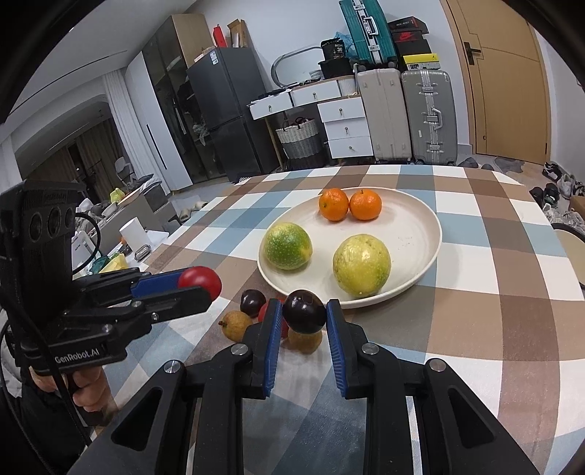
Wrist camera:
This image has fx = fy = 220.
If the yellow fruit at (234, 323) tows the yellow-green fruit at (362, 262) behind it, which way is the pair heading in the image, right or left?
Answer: left
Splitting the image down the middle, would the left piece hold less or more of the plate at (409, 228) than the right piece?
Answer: less
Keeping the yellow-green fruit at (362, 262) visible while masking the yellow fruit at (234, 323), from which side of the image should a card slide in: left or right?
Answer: left
